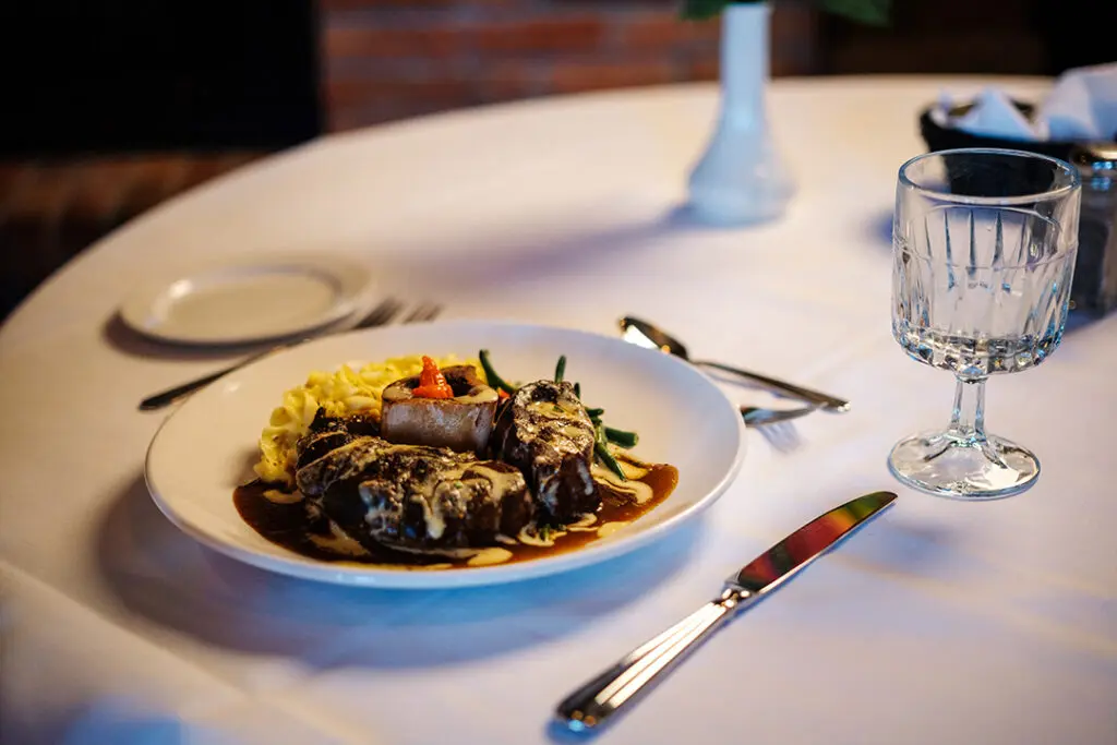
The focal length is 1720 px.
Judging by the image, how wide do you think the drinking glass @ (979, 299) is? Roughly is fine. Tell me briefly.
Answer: It's about 3in across.
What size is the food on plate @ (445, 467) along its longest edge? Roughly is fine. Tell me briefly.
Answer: It comes to about 7in.
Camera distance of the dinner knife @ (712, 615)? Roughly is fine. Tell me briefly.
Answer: The dinner knife @ (712, 615) sits about 27in away.
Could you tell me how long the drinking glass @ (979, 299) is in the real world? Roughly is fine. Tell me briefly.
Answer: It comes to about 6in.
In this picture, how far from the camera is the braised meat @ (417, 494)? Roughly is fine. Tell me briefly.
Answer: The braised meat @ (417, 494) sits about 27in away.
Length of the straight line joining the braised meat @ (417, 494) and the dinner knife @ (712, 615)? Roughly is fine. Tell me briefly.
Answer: That's roughly 5in.
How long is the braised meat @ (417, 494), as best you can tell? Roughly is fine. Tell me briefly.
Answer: Best guess, 4in.
